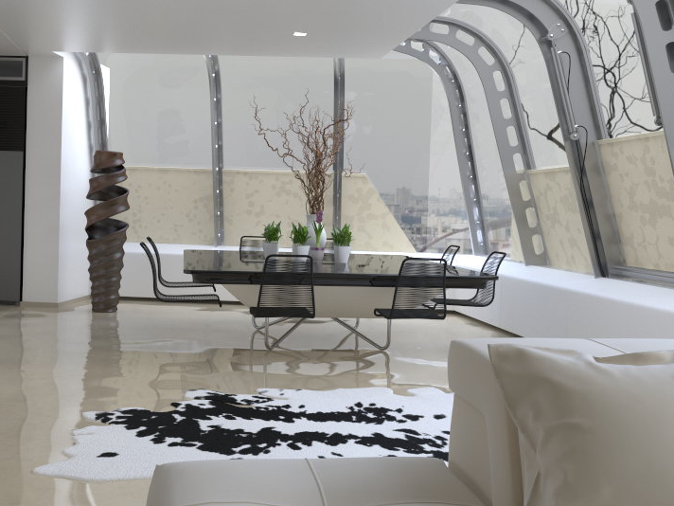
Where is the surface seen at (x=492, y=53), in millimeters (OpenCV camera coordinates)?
(1630, -2086, 8741)

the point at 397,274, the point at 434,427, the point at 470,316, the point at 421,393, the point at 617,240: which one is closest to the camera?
the point at 434,427

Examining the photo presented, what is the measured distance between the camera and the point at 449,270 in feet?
23.6

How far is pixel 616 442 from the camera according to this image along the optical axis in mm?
1817

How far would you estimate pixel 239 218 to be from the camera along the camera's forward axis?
11.0 m

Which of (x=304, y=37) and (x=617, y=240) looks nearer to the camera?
(x=617, y=240)

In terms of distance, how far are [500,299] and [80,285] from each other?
5.17 m

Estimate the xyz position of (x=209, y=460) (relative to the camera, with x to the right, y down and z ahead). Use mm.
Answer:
(-373, 608, 2471)

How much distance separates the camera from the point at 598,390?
1.89m

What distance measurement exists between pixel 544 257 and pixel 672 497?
7386 mm

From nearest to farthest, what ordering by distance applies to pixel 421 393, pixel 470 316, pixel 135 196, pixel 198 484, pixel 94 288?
pixel 198 484
pixel 421 393
pixel 94 288
pixel 470 316
pixel 135 196

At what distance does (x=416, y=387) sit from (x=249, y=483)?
12.6 ft

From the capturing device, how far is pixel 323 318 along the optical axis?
962 cm

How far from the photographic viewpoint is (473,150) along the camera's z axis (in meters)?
10.4

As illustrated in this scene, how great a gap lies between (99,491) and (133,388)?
6.72 ft

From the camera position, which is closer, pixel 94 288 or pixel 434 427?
pixel 434 427

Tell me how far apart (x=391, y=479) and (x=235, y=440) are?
2.23 metres

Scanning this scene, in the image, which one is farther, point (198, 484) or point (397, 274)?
point (397, 274)

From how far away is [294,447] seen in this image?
434 cm

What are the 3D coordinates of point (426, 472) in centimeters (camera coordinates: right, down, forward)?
(26, 63, 244)

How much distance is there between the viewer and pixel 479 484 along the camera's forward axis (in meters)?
2.41

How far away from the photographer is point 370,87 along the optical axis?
407 inches

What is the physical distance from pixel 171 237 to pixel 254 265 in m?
4.46
